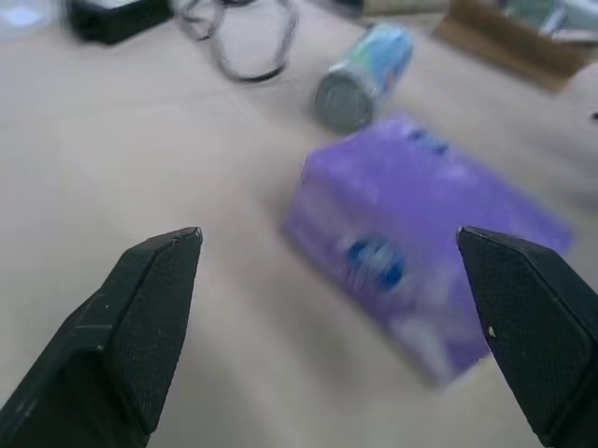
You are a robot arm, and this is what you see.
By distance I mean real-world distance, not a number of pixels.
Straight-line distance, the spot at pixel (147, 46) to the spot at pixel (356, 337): 32 cm.
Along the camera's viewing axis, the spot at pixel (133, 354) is 6 cm out.
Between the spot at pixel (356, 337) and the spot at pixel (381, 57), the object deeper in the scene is the spot at pixel (381, 57).
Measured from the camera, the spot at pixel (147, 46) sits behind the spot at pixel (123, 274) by 26 cm.
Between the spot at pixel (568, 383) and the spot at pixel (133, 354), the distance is 7 cm.
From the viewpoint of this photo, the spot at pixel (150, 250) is 8 cm away.
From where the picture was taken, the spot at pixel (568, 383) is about 6 cm away.
